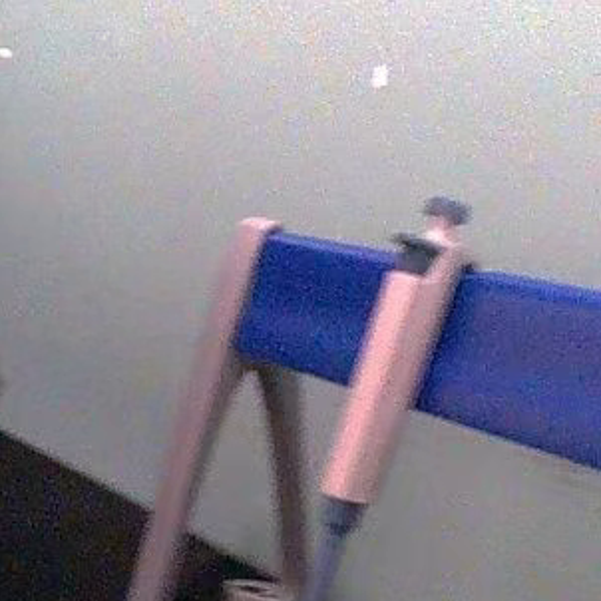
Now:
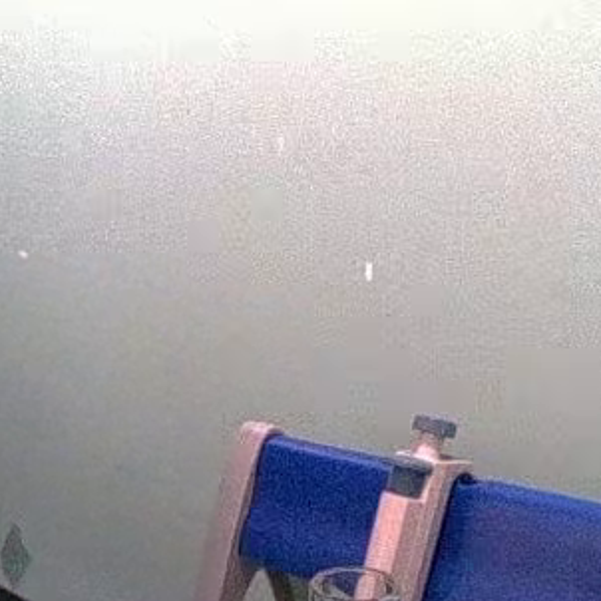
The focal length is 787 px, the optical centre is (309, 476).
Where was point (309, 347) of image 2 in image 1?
[309, 156]
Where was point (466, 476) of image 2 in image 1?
[475, 267]
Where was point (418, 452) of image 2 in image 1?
[429, 235]
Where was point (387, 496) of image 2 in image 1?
[394, 275]
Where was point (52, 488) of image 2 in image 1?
[28, 309]
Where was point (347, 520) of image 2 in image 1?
[347, 311]
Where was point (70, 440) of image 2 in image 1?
[48, 257]
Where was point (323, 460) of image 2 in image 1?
[326, 253]
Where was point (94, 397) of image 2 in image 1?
[75, 210]
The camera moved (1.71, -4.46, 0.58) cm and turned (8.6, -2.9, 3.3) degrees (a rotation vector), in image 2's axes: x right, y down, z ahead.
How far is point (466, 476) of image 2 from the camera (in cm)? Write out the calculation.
In image 1: (475, 267)
Lens distortion: small
Without the rotation = (475, 267) rotated by (-8.6, 2.9, -3.3) degrees = (503, 378)
Disparity in y = 378 - 476 = -98 px
Pixels from centre = 378 - 476 = -98 px
Depth = (focal length · move down - pixels from centre · move ahead) / disparity = (787 · (-4.46) - (-98) · 0.58) / (-98) = (-3510.02 - (-56.84)) / (-98) = -3453.18 / (-98) = 35.2 cm
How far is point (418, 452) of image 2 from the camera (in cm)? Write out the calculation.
In image 1: (429, 235)
Lens distortion: small
Without the rotation = (429, 235) rotated by (-8.6, 2.9, -3.3) degrees = (455, 351)
Disparity in y = 351 - 452 = -101 px
Pixels from centre = 351 - 476 = -125 px
Depth = (focal length · move down - pixels from centre · move ahead) / disparity = (787 · (-4.46) - (-125) · 0.58) / (-101) = (-3510.02 - (-72.5)) / (-101) = -3437.52 / (-101) = 34.0 cm
